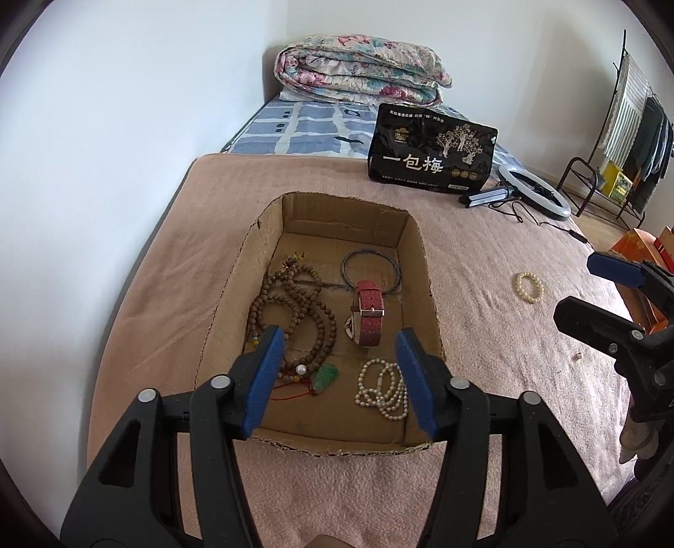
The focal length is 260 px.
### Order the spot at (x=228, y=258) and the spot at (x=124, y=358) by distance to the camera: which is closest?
spot at (x=124, y=358)

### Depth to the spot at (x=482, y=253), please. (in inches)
14.2

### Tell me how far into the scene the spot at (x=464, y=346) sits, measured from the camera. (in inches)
10.0

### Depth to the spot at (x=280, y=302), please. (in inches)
10.3

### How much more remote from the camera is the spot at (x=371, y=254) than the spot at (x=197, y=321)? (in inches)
3.4

